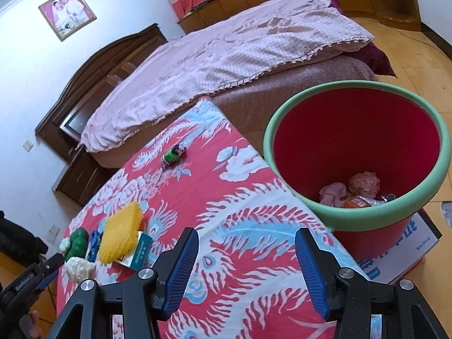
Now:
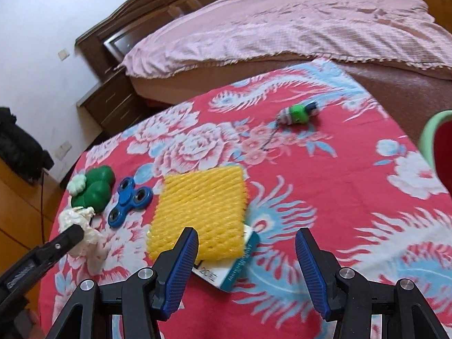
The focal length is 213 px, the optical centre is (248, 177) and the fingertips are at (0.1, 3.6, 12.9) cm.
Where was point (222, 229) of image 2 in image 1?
[124, 235]
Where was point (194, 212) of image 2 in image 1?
[115, 233]
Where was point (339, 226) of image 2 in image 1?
[188, 218]
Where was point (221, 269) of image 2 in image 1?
[130, 257]
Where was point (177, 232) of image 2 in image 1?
[108, 247]
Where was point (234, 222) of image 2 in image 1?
[129, 232]
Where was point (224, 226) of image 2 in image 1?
[124, 234]
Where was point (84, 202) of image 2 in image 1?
[72, 254]
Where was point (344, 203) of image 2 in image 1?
[191, 203]
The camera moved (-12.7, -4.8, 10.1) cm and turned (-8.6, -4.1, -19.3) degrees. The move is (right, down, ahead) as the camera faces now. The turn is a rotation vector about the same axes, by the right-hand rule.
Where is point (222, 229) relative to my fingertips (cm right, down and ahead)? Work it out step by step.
In image 1: (124, 235)
Lens distortion: too large to triangulate
Depth by eye ≈ 13.2 cm
Right of the camera = (x - centre x) · depth / focal length = (222 - 248) · 13.2 / 213 = -1.6 cm
Down from the camera = (y - centre y) · depth / focal length = (229 - 177) · 13.2 / 213 = 3.2 cm
Offset = (right, down, depth) - fingertips = (-1.6, 3.2, 13.2) - (0.1, 3.6, 12.9) = (-1.7, -0.4, 0.3) cm
Between the fingers? yes
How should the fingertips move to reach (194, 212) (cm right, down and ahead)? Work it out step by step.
In image 1: (115, 233)
Lens distortion: too large to triangulate
Depth by eye ≈ 14.8 cm
Right of the camera ≈ -3.9 cm
Down from the camera ≈ 2.6 cm
Offset = (right, down, depth) - fingertips = (-3.9, 2.6, 14.8) - (0.1, 3.6, 12.9) = (-4.0, -1.0, 1.9) cm
Between the fingers? no
